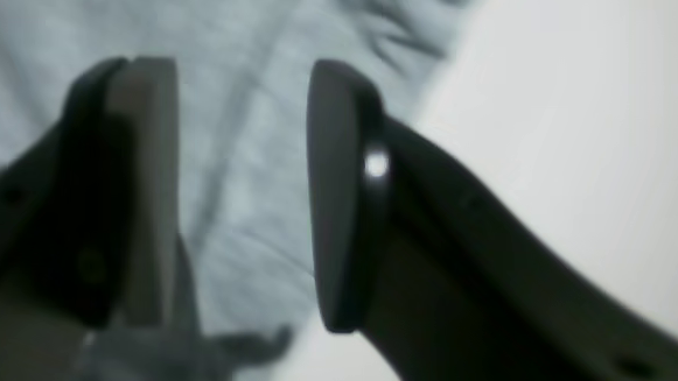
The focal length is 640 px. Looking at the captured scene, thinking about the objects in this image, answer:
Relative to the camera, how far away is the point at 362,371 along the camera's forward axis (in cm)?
27.5

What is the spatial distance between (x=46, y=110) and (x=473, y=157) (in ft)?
0.59

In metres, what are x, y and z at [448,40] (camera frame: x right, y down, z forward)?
(0.045, -0.064, 0.277)

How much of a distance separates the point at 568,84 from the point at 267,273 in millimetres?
177

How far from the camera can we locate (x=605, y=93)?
0.34 meters

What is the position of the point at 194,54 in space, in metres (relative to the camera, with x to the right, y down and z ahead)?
(-0.052, -0.049, 0.222)

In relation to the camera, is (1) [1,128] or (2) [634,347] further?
(1) [1,128]

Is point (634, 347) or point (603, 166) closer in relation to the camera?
point (634, 347)

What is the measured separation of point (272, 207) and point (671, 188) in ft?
0.81

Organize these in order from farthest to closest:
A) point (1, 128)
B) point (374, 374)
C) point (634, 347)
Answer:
point (374, 374), point (1, 128), point (634, 347)

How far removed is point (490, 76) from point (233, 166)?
0.420 ft

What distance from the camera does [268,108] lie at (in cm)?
23.4

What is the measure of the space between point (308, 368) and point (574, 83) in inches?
7.30

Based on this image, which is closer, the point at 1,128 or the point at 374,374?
the point at 1,128

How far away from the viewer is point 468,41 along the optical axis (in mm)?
284

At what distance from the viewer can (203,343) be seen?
0.24 meters

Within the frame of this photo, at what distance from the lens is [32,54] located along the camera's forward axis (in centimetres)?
19.9

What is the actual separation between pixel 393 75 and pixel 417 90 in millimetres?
13

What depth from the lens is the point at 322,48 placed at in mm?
245

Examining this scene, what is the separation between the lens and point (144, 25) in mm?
214

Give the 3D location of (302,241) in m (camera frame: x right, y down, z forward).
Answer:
(-0.015, 0.019, 0.249)

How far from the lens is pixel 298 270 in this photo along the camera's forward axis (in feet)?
0.82

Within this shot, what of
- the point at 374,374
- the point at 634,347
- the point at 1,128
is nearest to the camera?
the point at 634,347
